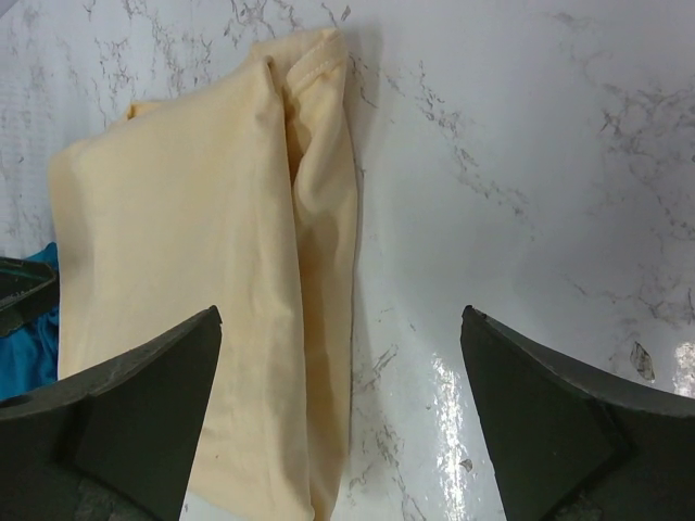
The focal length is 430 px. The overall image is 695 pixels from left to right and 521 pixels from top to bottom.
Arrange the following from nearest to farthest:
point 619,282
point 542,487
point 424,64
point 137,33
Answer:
1. point 542,487
2. point 619,282
3. point 424,64
4. point 137,33

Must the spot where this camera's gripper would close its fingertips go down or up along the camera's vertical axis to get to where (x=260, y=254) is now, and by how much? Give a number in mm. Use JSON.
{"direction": "up", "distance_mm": 24}

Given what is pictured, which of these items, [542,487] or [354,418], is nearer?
[542,487]

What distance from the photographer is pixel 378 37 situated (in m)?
0.205

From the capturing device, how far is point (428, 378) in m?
0.191

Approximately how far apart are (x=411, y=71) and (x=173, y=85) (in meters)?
0.186

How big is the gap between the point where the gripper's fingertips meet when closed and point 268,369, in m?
0.054

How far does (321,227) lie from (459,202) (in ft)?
0.210

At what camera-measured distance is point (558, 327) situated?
0.161m

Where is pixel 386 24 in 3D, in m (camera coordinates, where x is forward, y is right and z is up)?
(0.202, 0.020, 0.114)

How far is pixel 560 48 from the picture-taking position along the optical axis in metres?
0.160

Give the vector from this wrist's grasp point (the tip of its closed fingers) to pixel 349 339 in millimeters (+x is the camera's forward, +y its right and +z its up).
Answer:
(62, 4, -18)

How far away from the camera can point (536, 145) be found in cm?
16.5

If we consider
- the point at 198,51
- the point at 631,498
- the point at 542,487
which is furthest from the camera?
the point at 198,51

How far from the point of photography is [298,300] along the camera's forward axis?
0.613 feet

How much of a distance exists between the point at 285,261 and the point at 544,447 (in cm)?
13.0

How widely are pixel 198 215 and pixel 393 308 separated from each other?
0.117 meters

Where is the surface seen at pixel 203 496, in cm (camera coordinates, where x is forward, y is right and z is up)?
(21.9, -7.4, -12.2)

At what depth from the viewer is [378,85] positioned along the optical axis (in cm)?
20.5

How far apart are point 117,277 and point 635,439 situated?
29.2 cm

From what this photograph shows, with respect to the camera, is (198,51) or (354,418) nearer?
(354,418)

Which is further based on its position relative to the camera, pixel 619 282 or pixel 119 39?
pixel 119 39

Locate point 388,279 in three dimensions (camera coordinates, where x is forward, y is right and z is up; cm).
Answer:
(20.2, 2.0, -0.9)

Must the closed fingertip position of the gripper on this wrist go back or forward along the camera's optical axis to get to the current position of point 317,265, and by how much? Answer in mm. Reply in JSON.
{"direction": "forward", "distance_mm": 56}

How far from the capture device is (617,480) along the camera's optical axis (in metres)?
0.065

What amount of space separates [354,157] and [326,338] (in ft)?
0.295

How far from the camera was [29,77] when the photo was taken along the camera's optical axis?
43.4cm
